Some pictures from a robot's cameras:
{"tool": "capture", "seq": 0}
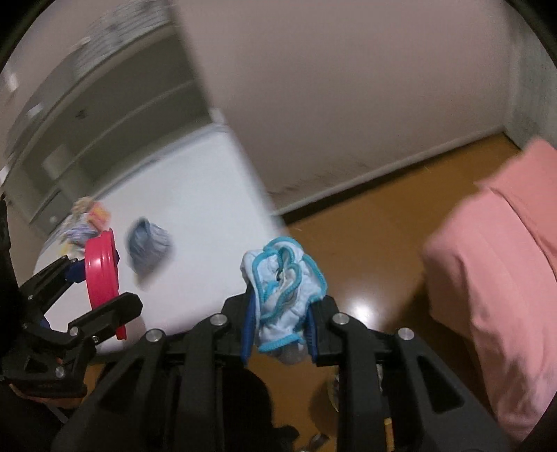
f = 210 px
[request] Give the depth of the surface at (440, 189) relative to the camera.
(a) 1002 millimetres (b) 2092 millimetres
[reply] a
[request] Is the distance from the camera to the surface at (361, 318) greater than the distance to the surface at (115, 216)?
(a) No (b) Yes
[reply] b
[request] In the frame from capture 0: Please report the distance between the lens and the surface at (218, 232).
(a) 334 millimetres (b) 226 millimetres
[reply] b
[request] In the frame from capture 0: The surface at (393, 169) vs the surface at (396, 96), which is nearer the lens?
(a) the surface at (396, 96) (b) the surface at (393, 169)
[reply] a
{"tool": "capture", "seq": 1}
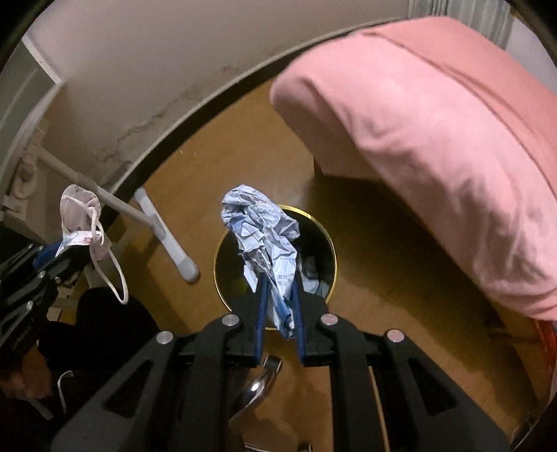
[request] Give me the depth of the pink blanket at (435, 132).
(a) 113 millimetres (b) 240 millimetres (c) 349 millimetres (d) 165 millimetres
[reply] b
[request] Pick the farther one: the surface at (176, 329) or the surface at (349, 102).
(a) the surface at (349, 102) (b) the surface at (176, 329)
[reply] b
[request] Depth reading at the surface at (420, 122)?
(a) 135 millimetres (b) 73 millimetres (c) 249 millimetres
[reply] c
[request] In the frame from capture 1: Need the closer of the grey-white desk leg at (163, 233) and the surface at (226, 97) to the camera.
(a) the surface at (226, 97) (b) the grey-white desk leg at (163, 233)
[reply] b
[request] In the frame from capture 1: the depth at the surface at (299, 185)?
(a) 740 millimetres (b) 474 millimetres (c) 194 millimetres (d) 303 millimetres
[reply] a
